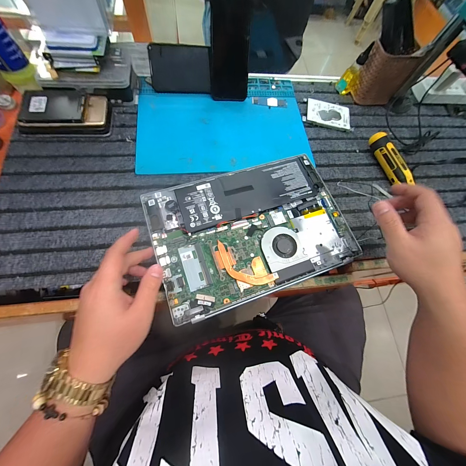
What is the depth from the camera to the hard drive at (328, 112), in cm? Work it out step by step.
Opposite edges: (307, 110), (350, 119)
Physical size across the view ≈ 9.9 cm
Size in pixels = sqrt((350 - 307)^2 + (119 - 110)^2) = 44 px
Focal length ≈ 220 px
Depth = focal length * physical size / size in pixels = 220 * 9.9 / 44 = 49.5 cm
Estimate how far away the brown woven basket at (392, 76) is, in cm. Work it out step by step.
Opposite edges: (353, 101), (425, 56)
Physical size across the view ≈ 18.6 cm
Size in pixels = sqrt((425 - 353)^2 + (101 - 56)^2) = 85 px
Depth = focal length * physical size / size in pixels = 220 * 18.6 / 85 = 48.1 cm
